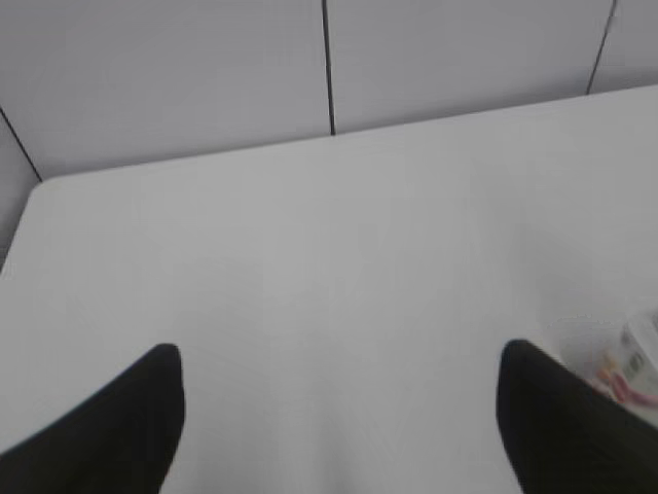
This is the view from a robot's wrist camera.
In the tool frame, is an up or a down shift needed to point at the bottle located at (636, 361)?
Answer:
down
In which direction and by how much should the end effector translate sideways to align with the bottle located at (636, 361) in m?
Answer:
0.203 metres right
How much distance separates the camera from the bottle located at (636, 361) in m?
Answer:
0.342 metres
